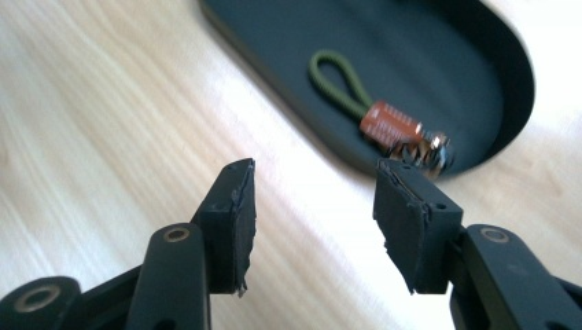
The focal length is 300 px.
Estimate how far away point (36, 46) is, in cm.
24.8
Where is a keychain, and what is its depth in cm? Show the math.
Pixel: (409, 143)
Edges: (309, 63), (445, 168)
Size in the image = √((445 − 309)² + (168 − 63)²) = 172 px
Real size ≈ 12.4 cm
Distance from the camera = focal length × real size ÷ size in the image = 300 × 12.4 ÷ 172 = 21.6 cm
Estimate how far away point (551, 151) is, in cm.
21.2
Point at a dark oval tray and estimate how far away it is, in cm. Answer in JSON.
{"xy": [435, 52], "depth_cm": 23.5}
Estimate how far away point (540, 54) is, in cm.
23.5
